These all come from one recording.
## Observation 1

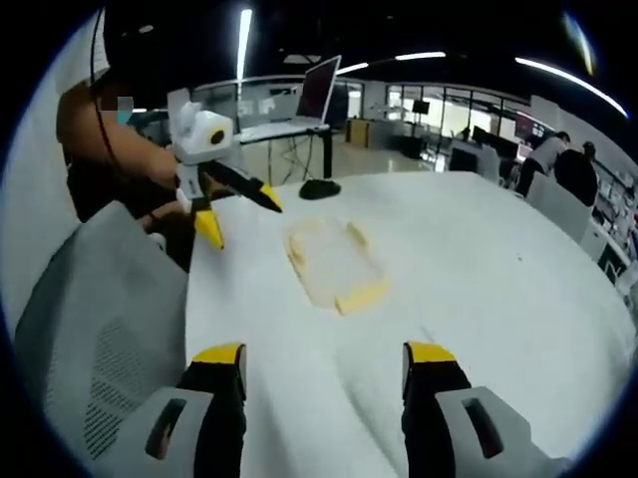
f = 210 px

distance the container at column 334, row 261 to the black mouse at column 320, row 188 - 9 inches.
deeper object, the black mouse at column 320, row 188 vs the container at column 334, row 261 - The black mouse.
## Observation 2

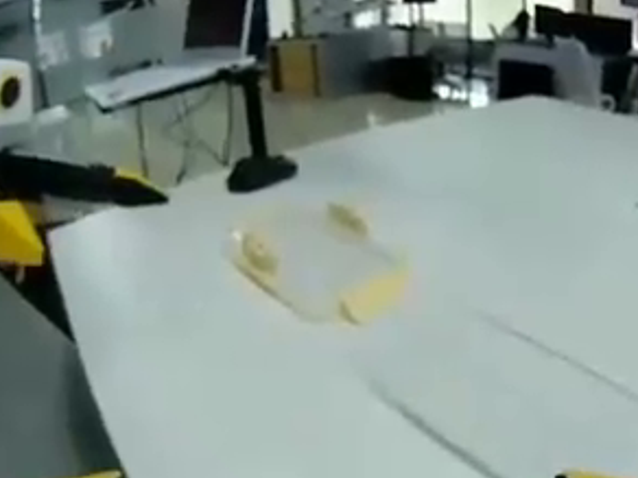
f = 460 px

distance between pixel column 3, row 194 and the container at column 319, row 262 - 11 inches.
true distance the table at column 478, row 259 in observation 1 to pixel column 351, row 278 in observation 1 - 10 inches.
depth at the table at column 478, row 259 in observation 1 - 12 inches.
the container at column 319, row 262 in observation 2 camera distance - 16 inches.
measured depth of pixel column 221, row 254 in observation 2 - 18 inches.
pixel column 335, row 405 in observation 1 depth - 6 inches.
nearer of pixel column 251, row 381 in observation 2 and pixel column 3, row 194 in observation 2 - Pixel column 3, row 194 in observation 2.
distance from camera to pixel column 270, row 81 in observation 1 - 161 inches.
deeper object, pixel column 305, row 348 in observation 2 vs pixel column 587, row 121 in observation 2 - Pixel column 587, row 121 in observation 2.
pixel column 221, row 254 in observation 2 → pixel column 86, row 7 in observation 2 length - 224 inches.
